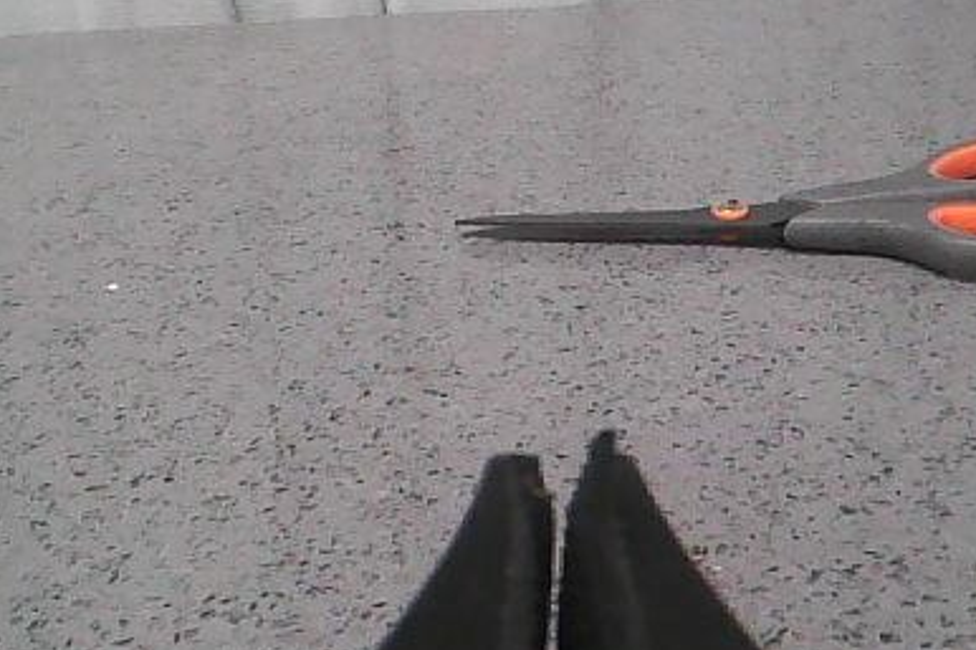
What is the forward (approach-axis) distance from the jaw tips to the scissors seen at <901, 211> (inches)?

9.0 inches.

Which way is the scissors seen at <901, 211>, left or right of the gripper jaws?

Right.

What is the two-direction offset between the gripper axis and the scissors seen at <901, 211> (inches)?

Right 3.9 inches / down 2.2 inches.

